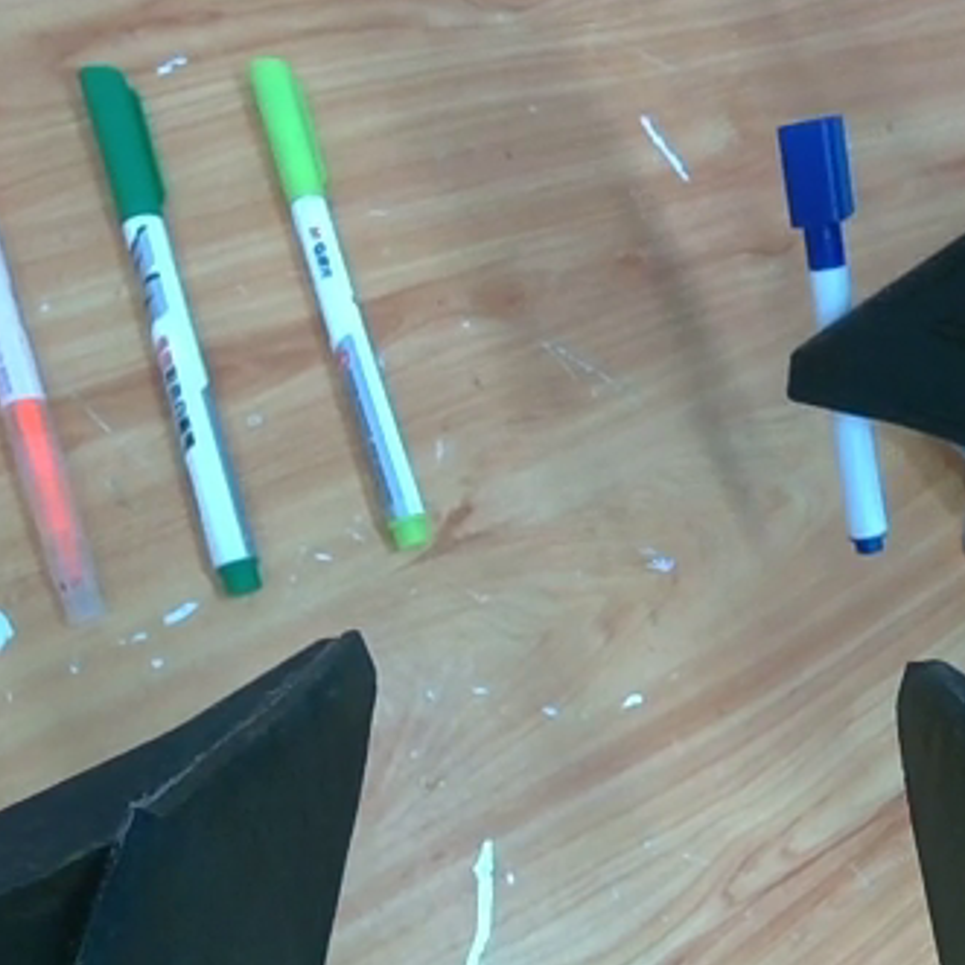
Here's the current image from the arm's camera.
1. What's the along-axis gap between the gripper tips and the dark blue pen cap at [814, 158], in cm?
14.5 centimeters
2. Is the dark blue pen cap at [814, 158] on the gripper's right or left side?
right
